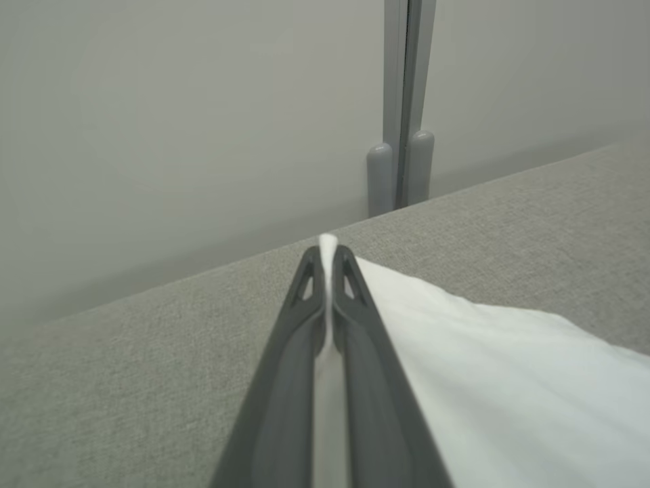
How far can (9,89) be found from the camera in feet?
0.923

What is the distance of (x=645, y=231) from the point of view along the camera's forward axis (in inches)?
6.55

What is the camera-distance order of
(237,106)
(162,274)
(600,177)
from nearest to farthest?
(600,177)
(237,106)
(162,274)

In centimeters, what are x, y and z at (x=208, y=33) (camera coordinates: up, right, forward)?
(19.6, -10.9, 30.2)

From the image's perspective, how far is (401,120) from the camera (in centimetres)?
44.4

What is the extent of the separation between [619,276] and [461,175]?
0.383 metres

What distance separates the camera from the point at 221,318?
6.91 inches

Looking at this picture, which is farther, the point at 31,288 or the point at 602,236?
the point at 31,288

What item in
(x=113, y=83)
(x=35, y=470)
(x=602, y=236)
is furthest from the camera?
(x=113, y=83)

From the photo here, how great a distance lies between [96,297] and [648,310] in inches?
19.29

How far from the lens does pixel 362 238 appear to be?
7.88 inches

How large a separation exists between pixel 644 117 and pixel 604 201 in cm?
55.7

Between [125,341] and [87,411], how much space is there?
3.5cm

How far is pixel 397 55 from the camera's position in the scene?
377 mm

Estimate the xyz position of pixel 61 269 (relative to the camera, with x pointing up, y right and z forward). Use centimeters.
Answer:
(-3.0, -31.4, 39.7)

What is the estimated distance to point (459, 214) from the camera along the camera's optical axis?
199 millimetres

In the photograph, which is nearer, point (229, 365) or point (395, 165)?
point (229, 365)

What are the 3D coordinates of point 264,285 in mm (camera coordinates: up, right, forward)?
(-23, -34, 187)

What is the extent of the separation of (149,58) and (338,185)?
26.2cm

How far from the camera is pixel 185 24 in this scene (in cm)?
29.2

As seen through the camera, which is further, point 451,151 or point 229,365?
point 451,151

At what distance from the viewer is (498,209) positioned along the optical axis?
0.645ft

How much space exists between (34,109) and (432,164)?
1.561ft
